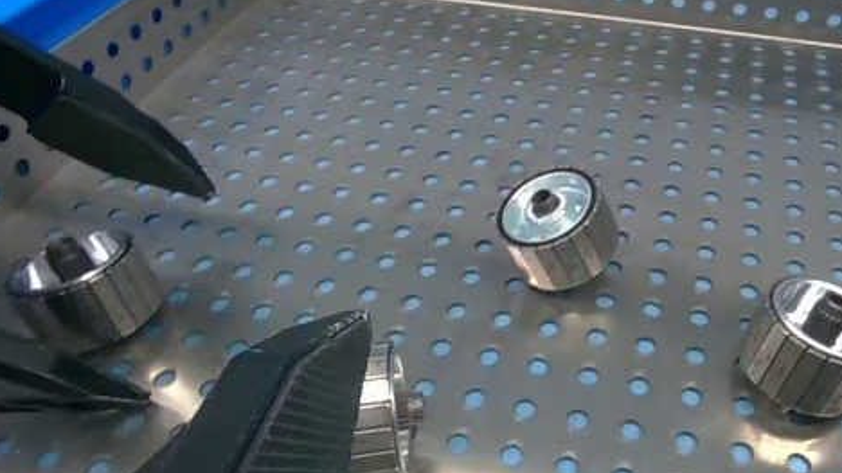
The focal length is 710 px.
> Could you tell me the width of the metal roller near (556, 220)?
Roughly 0.033 m.
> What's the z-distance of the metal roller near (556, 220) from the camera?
Roughly 0.226 m.
